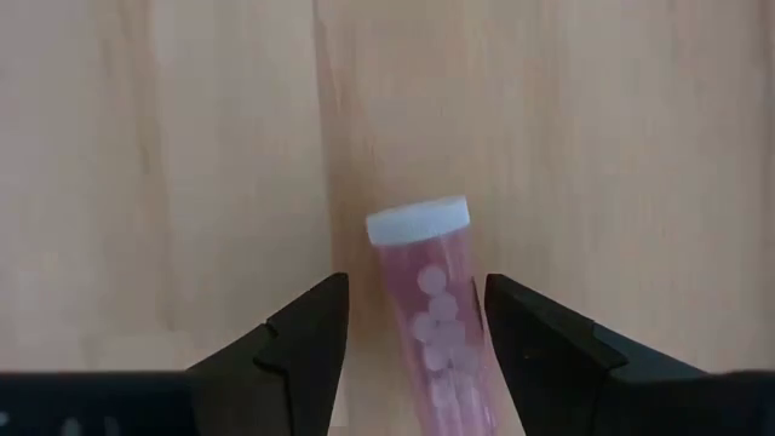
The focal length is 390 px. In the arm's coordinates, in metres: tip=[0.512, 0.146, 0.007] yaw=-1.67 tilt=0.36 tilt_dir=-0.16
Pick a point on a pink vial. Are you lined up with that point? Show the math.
Pink vial: at (431, 333)
Going straight down, the gripper lands at: (425, 286)
Gap right in the picture ≈ 0.002 m
Gap up in the picture ≈ -0.013 m
Picture right, in the arm's axes = (cos(yaw), sin(yaw)) = (cos(-1.67), sin(-1.67)) = (-0.099, -0.995)
Picture up, in the arm's axes = (-sin(yaw), cos(yaw)) = (0.995, -0.099)
Move = gap right × picture right + gap up × picture up = 0.002 × (-0.099, -0.995) + (-0.013) × (0.995, -0.099) = (-0.013, -0.001) m
New position = tip + move = (0.512, 0.146) + (-0.013, -0.001) = (0.499, 0.145) m
Distance to move = √((-0.013)² + (-0.001)²) = 0.013 m
Lined up (within 0.02 m)? 0.013 < 0.02, so yes
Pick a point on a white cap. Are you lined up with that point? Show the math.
White cap: at (417, 221)
Going straight down, the gripper lands at: (425, 286)
Gap right in the picture ≈ -0.003 m
Gap up in the picture ≈ 0.019 m
Picture right, in the arm's axes = (cos(yaw), sin(yaw)) = (cos(-1.67), sin(-1.67)) = (-0.099, -0.995)
Picture up, in the arm's axes = (-sin(yaw), cos(yaw)) = (0.995, -0.099)
Move = gap right × picture right + gap up × picture up = -0.003 × (-0.099, -0.995) + 0.019 × (0.995, -0.099) = (0.019, 0.001) m
New position = tip + move = (0.512, 0.146) + (0.019, 0.001) = (0.531, 0.147) m
Distance to move = √(0.019² + 0.001²) = 0.019 m
Lined up (within 0.02 m)? 0.019 < 0.02, so yes
